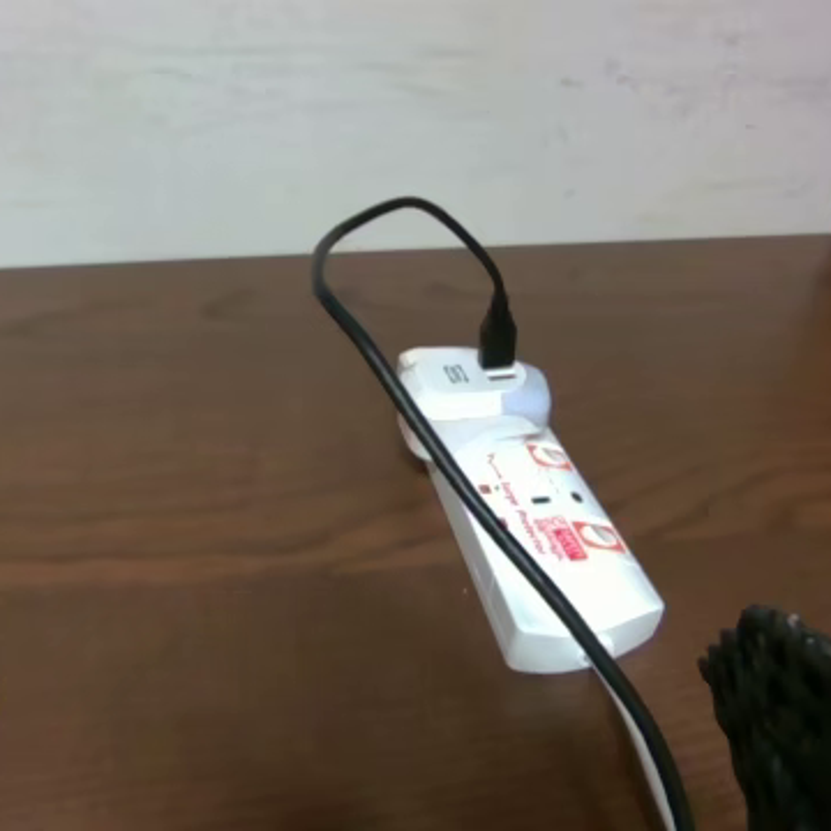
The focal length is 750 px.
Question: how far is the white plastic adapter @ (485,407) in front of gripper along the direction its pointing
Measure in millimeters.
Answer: About 244mm along the axis.

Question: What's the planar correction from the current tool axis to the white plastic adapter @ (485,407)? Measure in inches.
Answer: Go 2.7in to the right and 2.8in down.

